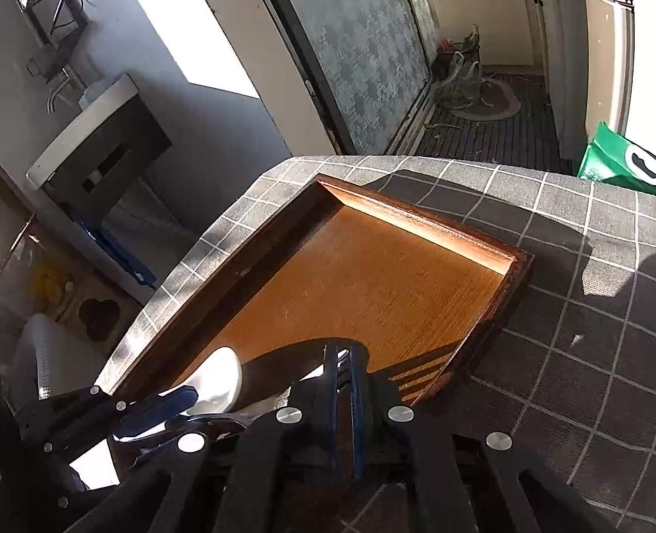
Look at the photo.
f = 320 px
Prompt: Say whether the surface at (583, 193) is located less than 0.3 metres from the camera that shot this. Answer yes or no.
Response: yes

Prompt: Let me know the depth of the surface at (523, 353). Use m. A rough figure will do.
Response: 0.14

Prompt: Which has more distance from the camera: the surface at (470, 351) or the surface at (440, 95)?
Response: surface at (440, 95)

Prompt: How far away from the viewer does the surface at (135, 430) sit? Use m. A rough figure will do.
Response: 0.14

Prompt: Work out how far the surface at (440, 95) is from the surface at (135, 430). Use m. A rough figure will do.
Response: 1.60

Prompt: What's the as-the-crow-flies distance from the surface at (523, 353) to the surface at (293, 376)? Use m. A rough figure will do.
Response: 0.13

